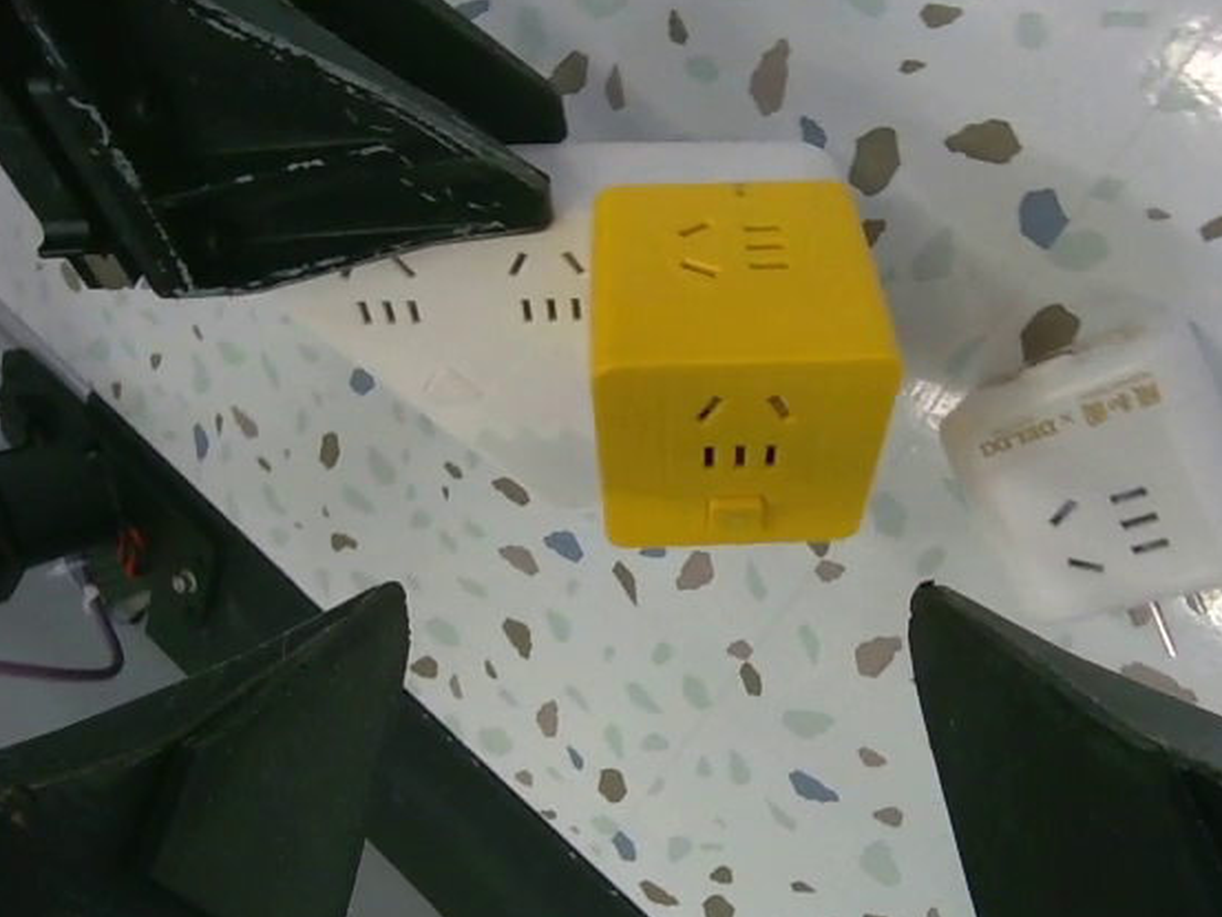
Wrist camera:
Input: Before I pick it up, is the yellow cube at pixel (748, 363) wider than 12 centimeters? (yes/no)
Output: no
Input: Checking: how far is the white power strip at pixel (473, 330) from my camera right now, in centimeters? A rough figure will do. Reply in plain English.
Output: Relative to the camera, the white power strip at pixel (473, 330) sits at a depth of 22 centimeters.
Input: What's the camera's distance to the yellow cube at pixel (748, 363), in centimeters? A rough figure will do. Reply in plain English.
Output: From where the picture was taken, the yellow cube at pixel (748, 363) is about 16 centimeters away.
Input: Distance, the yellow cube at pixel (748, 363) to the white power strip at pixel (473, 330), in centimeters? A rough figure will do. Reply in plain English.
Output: The real-world distance between the yellow cube at pixel (748, 363) and the white power strip at pixel (473, 330) is approximately 9 centimeters.
